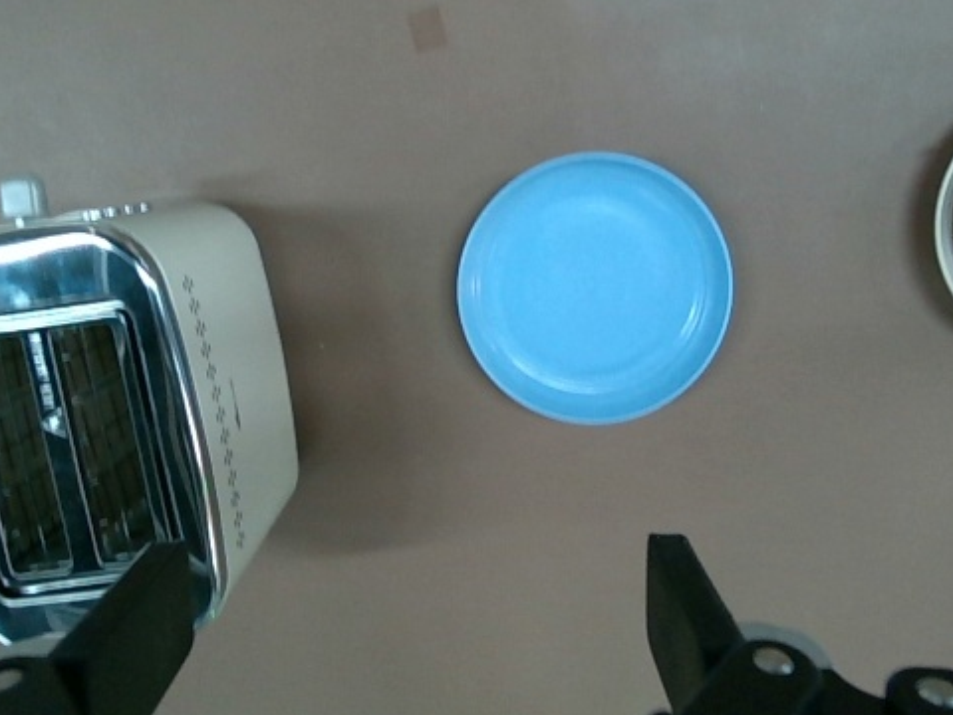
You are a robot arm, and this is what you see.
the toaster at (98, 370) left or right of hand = left
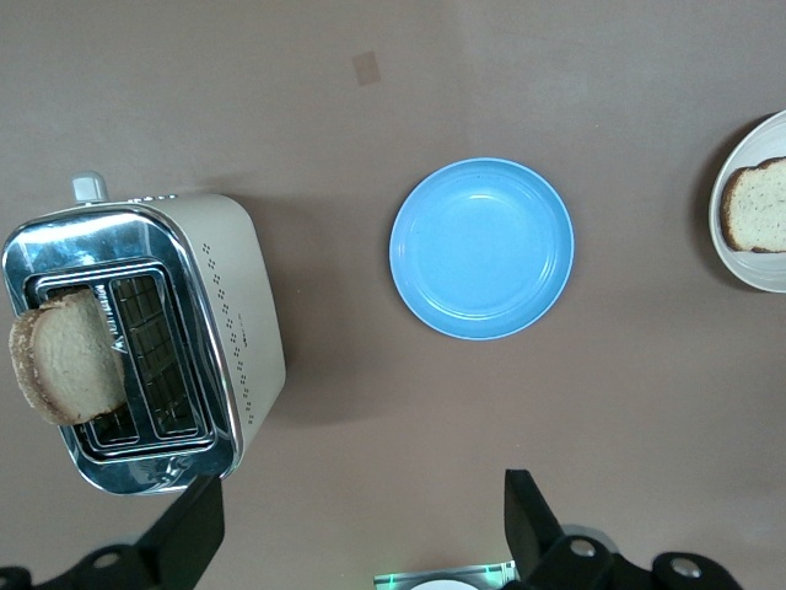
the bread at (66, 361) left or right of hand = left
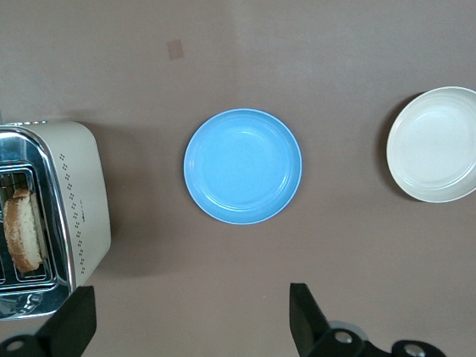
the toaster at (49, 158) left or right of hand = left
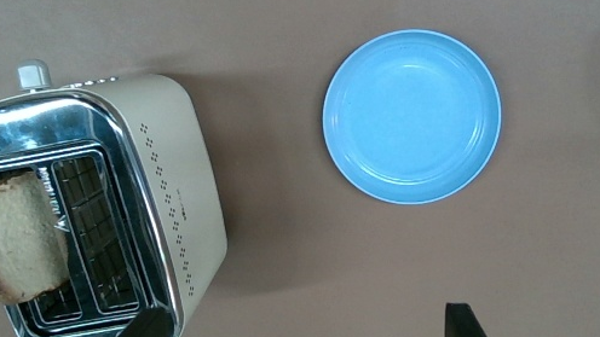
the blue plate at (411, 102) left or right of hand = right
